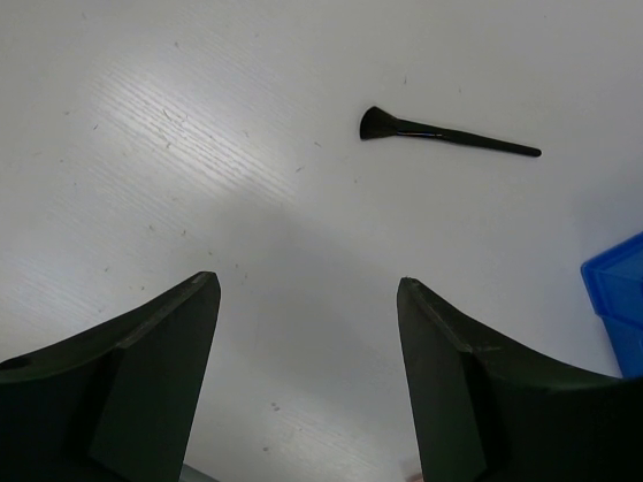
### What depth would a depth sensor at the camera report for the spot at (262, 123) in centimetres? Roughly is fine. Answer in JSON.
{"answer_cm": 38}

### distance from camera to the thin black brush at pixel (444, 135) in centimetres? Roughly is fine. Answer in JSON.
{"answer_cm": 40}

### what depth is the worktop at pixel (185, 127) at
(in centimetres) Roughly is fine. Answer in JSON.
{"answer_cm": 37}

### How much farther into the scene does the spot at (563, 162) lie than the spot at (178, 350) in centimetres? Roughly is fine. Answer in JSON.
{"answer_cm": 31}

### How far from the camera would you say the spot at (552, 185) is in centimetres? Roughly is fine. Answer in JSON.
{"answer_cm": 43}

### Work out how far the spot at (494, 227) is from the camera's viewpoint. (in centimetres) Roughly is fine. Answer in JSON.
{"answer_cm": 42}

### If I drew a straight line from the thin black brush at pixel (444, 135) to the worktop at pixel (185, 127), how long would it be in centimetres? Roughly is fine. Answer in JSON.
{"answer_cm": 22}

